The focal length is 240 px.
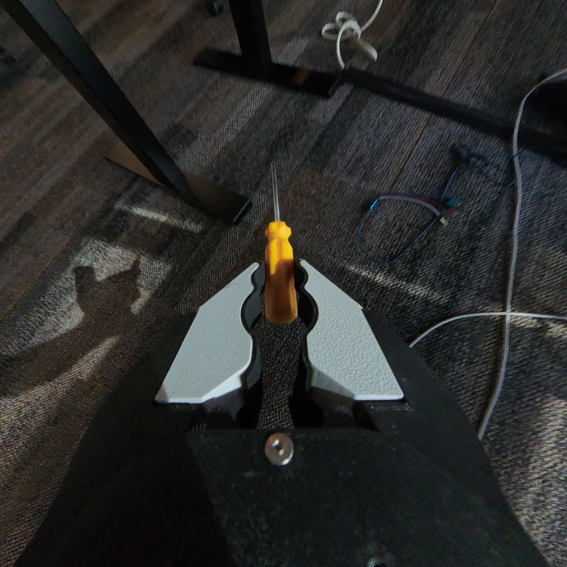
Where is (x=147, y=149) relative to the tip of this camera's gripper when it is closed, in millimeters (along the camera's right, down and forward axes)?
(-328, -313, 425)

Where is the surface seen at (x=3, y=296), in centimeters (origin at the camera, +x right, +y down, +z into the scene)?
(-80.0, 3.8, 68.0)

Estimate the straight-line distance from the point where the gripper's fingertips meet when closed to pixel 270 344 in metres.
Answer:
0.384

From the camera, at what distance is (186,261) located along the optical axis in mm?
618

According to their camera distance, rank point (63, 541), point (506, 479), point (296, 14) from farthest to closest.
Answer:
point (296, 14)
point (506, 479)
point (63, 541)

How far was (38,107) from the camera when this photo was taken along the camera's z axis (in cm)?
100.0

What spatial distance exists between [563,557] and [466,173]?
69.1cm

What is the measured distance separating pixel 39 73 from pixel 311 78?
1308 millimetres

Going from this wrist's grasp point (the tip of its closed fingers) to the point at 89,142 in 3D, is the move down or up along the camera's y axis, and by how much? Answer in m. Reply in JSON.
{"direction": "up", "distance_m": 0.496}

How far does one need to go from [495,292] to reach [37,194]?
4.391ft

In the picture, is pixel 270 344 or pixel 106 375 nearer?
pixel 270 344

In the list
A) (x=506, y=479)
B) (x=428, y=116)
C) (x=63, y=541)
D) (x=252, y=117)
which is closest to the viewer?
(x=63, y=541)

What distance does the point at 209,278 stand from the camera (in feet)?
1.934

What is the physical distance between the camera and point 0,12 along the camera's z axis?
1.484 m

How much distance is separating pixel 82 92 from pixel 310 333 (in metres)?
0.695

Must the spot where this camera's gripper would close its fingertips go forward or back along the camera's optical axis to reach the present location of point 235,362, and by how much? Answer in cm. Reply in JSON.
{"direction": "back", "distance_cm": 7.9}

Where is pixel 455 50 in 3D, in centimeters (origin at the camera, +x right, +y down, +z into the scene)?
(51.4, -69.5, 71.0)

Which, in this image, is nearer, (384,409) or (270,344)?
(384,409)

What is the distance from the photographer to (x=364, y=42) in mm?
749

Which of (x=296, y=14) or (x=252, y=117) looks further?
(x=296, y=14)

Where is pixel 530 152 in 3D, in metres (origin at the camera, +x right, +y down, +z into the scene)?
(0.578, -0.307, 0.557)

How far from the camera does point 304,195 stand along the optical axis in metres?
0.626

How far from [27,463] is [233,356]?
775 millimetres

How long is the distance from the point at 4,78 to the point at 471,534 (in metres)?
2.039

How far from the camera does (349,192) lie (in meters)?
0.605

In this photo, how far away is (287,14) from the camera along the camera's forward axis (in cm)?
92.5

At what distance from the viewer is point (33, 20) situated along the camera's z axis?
1.180 ft
